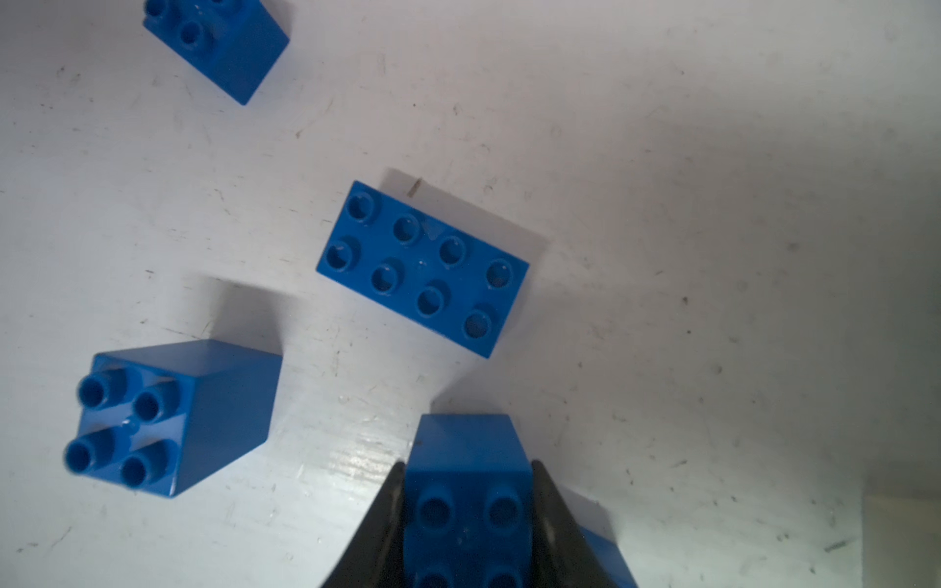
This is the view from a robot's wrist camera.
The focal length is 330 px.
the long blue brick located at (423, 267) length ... 6.3 cm
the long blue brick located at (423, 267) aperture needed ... 3.1 cm
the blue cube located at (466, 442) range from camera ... 9.4 cm
